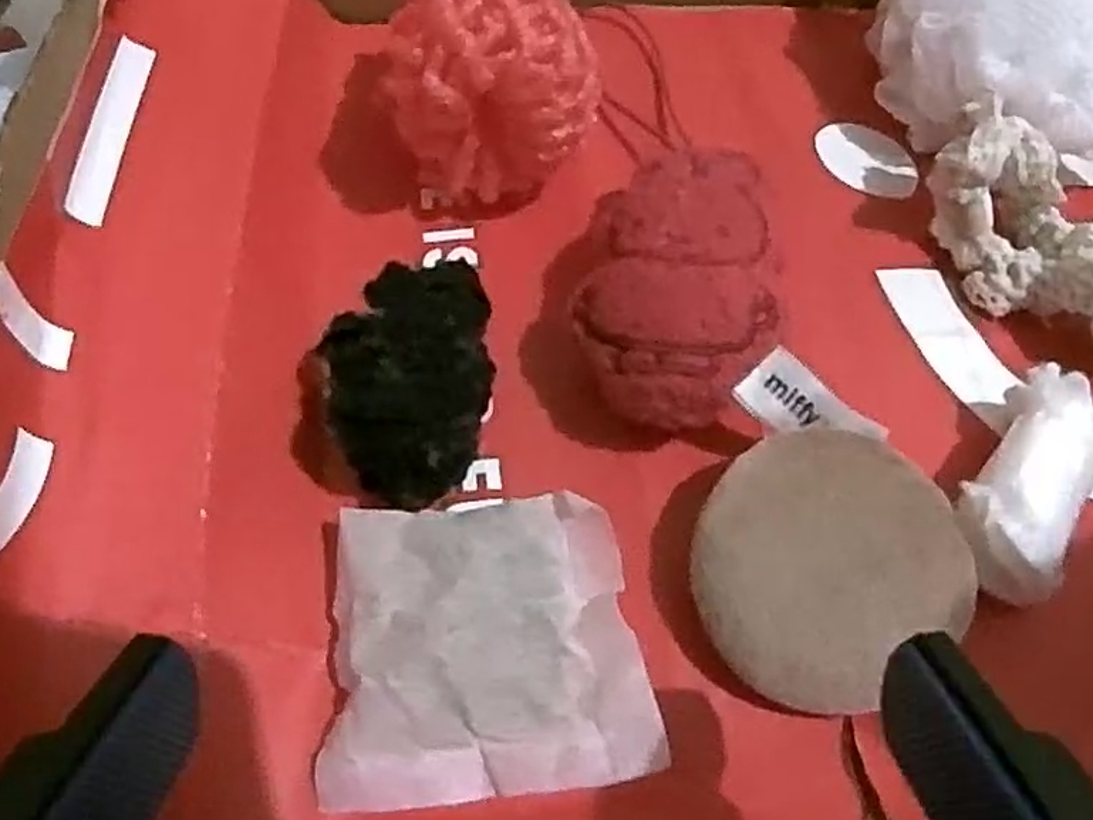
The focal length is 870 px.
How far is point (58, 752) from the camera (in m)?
0.076
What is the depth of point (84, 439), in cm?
14.6
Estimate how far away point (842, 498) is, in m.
0.150
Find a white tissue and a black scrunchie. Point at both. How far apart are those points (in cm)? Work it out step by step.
White tissue: at (476, 665), depth ≈ 14.2 cm
Black scrunchie: at (400, 387), depth ≈ 15.0 cm
Difference in the image plane ≈ 4.9 cm
Depth difference = 15.0 − 14.2 = 0.8 cm
Distance = √(difference in the image plane² + depth difference²) = √(4.9² + 0.8²) = 5.0 cm
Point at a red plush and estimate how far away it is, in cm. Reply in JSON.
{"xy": [678, 304], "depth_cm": 16.0}
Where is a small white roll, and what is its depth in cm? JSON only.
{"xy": [1031, 499], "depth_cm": 14.5}
